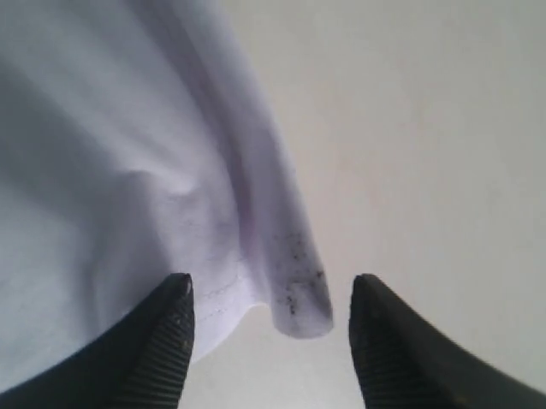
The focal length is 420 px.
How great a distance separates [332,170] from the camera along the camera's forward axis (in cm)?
16.8

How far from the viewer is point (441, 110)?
0.621 ft

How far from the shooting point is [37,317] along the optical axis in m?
0.124

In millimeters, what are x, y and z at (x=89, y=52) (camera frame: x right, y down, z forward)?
(-53, -44, 121)

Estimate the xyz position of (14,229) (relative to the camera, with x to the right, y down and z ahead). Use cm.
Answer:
(-7.2, 0.7, 12.0)

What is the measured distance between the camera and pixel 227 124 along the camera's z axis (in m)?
0.141

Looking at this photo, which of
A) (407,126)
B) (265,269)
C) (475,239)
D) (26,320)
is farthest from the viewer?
(475,239)

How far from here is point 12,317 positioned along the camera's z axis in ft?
0.402

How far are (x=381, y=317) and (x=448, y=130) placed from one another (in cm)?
12.8

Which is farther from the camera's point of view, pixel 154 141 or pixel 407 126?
pixel 407 126

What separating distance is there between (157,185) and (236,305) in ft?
0.169

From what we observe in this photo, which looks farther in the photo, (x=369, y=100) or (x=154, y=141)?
(x=369, y=100)

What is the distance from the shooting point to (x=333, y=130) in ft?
0.542

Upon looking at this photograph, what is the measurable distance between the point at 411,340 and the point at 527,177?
0.591 feet

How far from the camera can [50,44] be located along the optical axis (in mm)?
118

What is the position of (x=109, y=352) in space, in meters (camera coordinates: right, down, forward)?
(-0.029, 0.027, 0.077)

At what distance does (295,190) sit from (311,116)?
0.029 meters

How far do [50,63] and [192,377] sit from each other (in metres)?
0.112

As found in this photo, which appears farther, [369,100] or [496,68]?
[496,68]

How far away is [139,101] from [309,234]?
77mm

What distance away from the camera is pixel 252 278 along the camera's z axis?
15.2 centimetres

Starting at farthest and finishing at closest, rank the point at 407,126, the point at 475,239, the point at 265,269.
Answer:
the point at 475,239, the point at 407,126, the point at 265,269

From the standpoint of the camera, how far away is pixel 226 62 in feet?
0.453
